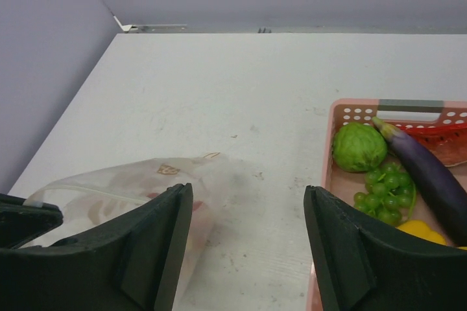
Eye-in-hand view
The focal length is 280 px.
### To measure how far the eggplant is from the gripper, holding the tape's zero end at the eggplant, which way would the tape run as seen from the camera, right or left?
left

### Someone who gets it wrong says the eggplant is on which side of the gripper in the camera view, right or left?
left

